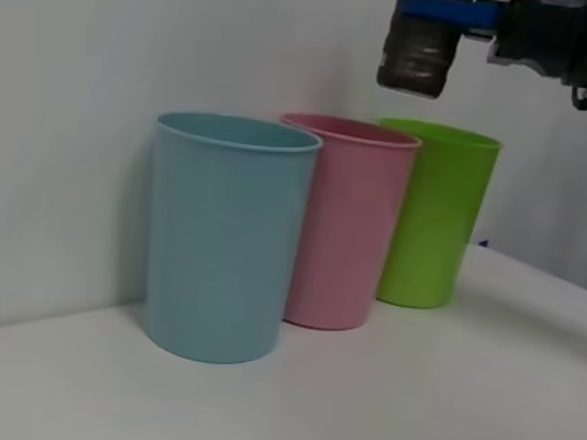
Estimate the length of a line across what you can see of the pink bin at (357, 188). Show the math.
Physical size ~ 23.3 cm
Opposite edges: (351, 120), (351, 326)
Apparent size = 326 - 120 = 206 px
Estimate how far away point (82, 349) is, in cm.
55.4
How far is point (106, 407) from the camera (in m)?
0.48
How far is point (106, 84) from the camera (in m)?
0.53
